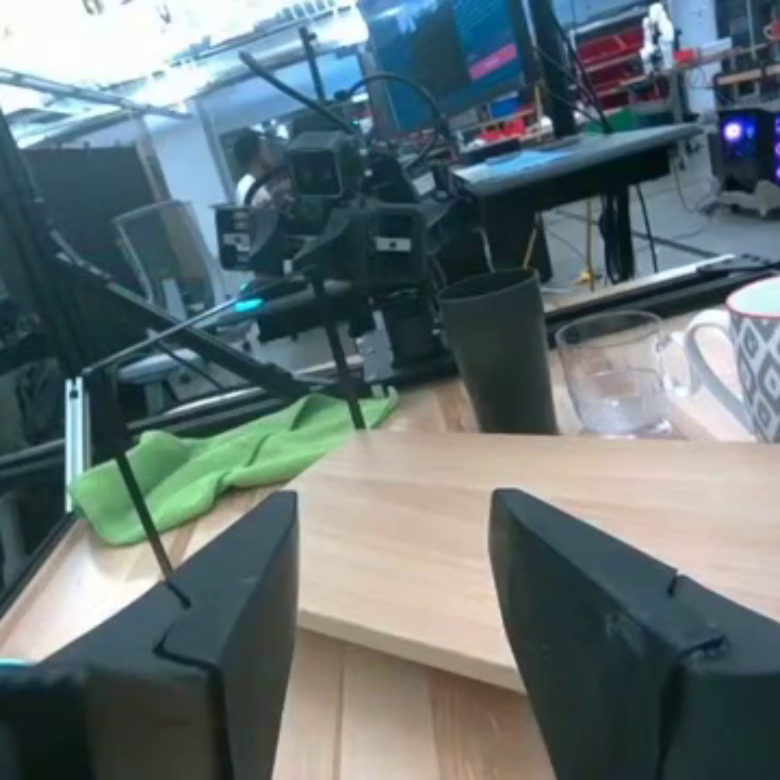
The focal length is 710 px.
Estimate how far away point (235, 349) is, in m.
0.776
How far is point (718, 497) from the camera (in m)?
0.341
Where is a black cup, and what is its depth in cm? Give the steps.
Pixel: (490, 304)
Endpoints: (458, 363), (546, 349)
Apparent span = sqrt((546 - 458)^2 + (363 - 349)^2) = 89 px
Real span ≈ 6.5 cm
Depth = focal length * real span / apparent span = 710 * 6.5 / 89 = 51.9 cm
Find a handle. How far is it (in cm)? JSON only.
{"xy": [711, 317], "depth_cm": 43.4}
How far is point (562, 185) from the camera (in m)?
1.075
